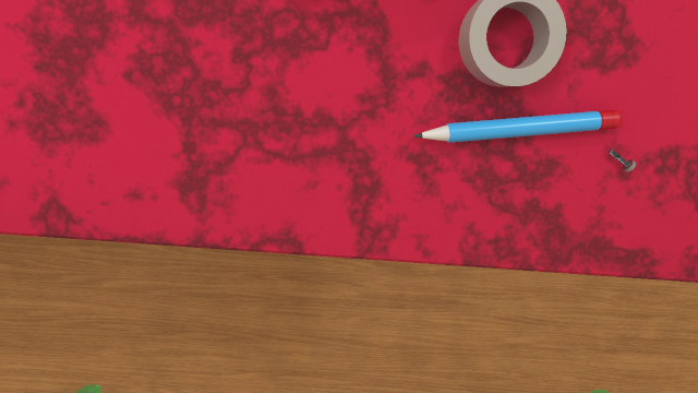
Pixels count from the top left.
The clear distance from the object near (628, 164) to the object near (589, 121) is 11mm.
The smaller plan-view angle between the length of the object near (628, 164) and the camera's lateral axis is 36 degrees.
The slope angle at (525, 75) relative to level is 0 degrees.
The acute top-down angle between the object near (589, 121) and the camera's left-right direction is 4 degrees.
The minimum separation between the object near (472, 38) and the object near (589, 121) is 17mm.
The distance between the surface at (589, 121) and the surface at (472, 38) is 80mm.
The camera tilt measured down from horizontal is 78 degrees.
